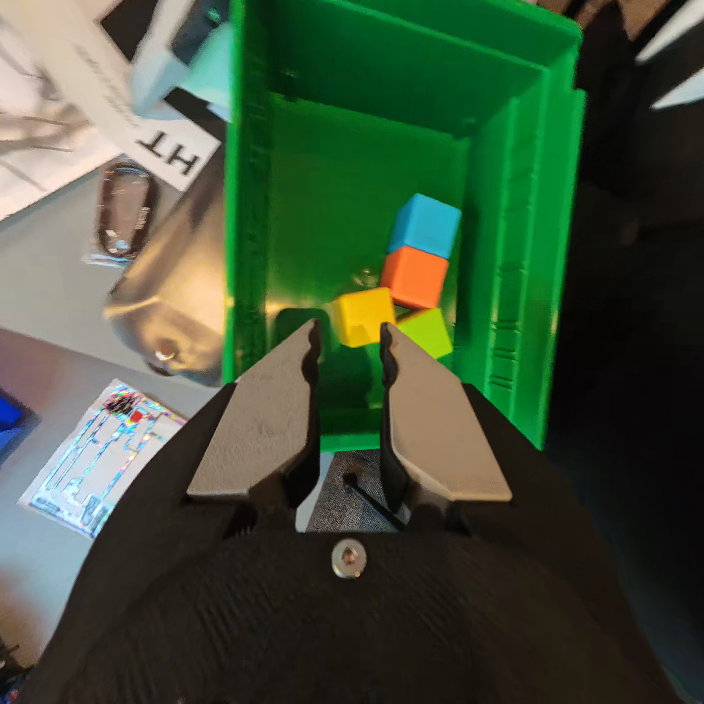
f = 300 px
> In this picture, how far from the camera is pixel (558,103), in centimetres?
Roughly 20.7 cm
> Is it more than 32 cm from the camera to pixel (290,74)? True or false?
False
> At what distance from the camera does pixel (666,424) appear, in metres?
Roughly 0.200 m
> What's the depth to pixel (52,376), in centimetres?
Roughly 30.6 cm
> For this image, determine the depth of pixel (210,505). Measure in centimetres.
Roughly 6.2 cm
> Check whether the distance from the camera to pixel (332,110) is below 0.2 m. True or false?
False
